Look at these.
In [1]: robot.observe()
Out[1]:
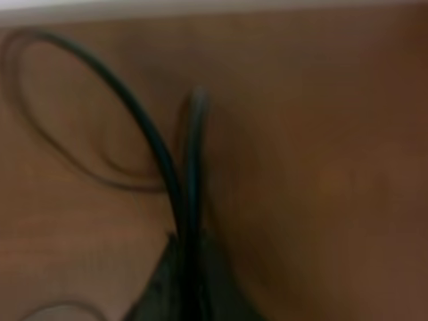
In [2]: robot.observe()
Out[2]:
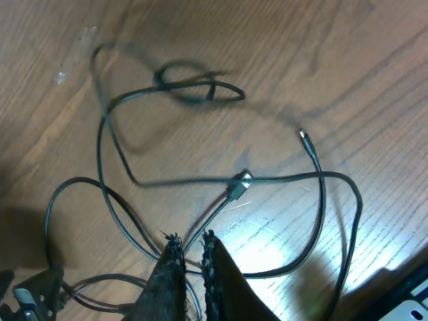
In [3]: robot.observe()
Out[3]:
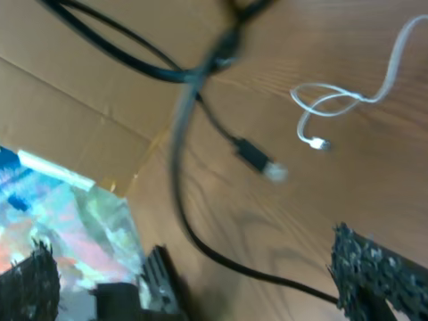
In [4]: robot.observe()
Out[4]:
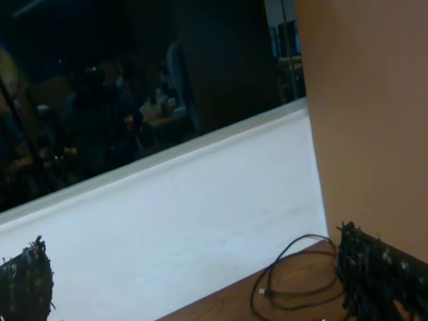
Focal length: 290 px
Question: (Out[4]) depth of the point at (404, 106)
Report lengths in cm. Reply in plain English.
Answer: It's 47.1 cm away.

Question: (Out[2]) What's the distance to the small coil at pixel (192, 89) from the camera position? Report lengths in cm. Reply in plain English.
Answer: 31.7 cm from the camera.

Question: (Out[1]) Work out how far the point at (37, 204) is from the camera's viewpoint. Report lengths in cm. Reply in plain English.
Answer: It's 29.7 cm away.

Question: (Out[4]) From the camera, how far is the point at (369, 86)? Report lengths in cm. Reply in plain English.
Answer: Depth: 51.2 cm.

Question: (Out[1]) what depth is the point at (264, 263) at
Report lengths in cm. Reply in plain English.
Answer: The camera is 31.1 cm from the point at (264, 263).

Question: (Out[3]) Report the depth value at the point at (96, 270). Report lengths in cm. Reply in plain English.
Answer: The depth is 97.4 cm.

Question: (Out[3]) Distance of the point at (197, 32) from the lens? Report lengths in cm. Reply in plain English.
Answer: Looks like 83.6 cm.

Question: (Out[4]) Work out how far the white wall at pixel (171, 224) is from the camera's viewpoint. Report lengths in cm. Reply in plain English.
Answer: About 64.4 cm.

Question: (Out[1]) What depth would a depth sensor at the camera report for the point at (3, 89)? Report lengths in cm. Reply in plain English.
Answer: I'd estimate 35.1 cm.

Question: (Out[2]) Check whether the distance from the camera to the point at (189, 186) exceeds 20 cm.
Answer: Yes

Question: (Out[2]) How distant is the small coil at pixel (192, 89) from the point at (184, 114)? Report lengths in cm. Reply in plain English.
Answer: roughly 2.9 cm

